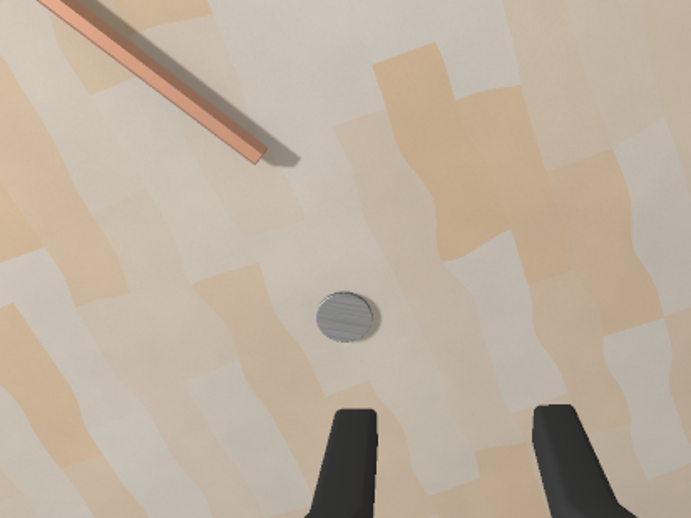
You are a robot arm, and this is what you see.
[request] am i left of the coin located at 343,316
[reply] No.
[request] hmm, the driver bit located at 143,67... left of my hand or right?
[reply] Left.
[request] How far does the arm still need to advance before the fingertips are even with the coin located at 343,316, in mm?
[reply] 96 mm.
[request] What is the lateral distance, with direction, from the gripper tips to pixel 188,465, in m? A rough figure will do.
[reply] 0.10 m to the left.
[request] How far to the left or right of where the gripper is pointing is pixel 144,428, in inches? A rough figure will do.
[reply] 4 in to the left.
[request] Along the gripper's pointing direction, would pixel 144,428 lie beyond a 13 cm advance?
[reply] No.
